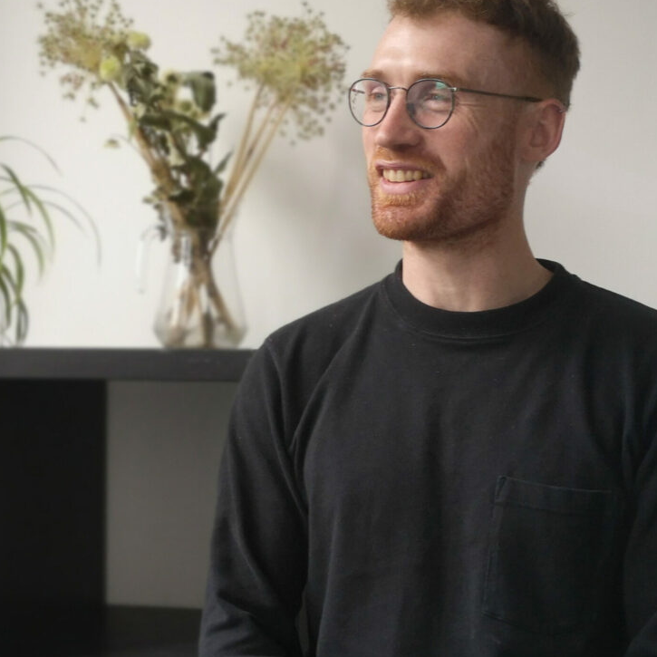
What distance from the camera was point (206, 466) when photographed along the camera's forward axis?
2157 millimetres

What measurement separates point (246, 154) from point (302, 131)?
4.3 inches

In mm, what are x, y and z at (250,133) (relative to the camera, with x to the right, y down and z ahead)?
(-140, -351, 2057)

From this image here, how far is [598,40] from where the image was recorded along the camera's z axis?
1.95 meters

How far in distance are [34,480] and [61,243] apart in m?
0.47

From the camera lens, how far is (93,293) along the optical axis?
7.10 ft

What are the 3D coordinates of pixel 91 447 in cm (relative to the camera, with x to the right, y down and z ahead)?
(-44, 22, 213)

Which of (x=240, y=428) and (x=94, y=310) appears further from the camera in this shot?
(x=94, y=310)

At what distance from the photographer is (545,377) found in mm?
1393

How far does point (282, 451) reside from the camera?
1479mm

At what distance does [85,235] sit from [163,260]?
161mm

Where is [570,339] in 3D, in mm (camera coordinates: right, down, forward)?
(296, 13, 1415)

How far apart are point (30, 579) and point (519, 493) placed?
969mm

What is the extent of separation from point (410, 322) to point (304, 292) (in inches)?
25.1

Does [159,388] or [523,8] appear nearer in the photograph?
[523,8]

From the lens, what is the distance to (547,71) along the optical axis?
1429 millimetres

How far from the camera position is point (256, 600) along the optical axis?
1460 mm

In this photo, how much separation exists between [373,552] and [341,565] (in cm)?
4

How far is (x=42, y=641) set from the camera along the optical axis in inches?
75.4

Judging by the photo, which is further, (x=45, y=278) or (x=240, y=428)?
(x=45, y=278)

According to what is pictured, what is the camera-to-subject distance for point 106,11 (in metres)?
2.11
